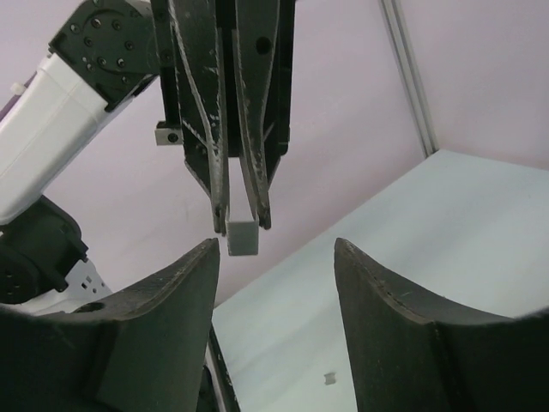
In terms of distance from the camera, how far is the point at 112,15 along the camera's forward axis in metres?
0.226

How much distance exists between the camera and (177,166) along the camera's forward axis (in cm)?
68.9

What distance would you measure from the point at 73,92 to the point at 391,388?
0.286 m

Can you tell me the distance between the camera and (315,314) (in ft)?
2.019

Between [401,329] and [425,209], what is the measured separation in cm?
71.2

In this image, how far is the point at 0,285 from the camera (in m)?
0.326

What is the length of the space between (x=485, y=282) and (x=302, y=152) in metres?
0.442

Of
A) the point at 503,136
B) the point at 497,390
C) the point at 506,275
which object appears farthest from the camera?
the point at 503,136

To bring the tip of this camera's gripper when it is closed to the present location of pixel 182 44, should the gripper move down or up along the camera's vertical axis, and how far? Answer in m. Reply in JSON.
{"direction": "up", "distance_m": 0.093}

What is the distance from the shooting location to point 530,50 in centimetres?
53.2

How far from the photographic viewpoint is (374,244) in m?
0.702

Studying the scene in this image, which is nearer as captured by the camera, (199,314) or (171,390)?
(171,390)

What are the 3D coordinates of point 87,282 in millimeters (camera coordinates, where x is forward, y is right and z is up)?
(376, -216, -84)

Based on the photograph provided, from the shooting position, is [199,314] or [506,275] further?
[506,275]

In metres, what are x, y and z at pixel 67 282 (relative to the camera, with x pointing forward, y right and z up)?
(0.351, -0.223, -0.078)

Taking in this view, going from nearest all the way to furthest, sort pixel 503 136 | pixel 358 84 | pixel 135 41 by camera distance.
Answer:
pixel 135 41 < pixel 503 136 < pixel 358 84

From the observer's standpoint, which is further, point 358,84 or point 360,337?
point 358,84

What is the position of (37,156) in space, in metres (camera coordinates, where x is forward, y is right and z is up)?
(0.281, -0.204, 0.044)

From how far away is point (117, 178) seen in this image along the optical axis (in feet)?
2.166

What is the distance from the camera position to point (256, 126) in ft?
0.486

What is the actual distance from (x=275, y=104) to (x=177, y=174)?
53.9 cm

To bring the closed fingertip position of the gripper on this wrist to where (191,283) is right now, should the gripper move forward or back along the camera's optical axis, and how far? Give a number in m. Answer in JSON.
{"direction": "back", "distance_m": 0.046}

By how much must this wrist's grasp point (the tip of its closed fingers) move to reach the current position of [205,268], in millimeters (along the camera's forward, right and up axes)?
(-27, -26, -5)

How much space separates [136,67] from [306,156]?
0.559m

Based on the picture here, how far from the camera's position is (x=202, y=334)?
11.7 cm

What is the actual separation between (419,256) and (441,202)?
16.5 centimetres

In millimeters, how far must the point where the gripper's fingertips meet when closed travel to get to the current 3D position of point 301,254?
640
